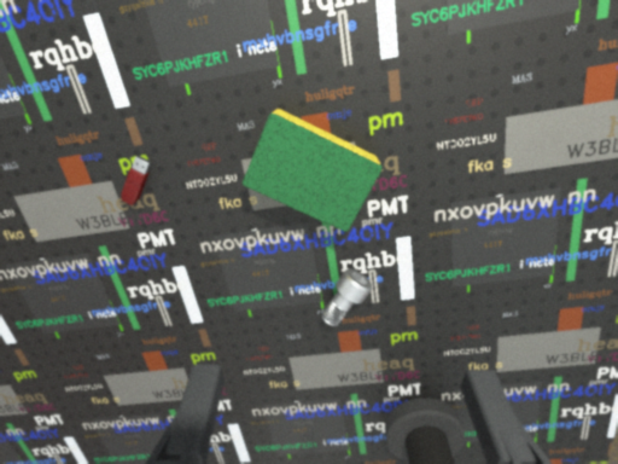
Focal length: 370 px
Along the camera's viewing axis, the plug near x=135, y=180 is thirty-three centimetres out.
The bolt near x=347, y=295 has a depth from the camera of thirty-four centimetres.
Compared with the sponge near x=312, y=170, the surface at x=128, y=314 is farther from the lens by eleven centimetres.
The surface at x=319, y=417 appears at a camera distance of forty-five centimetres.
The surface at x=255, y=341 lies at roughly forty-one centimetres from the camera.
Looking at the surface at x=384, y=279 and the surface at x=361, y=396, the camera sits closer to the surface at x=384, y=279.
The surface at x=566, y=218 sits thirty-three centimetres from the camera.
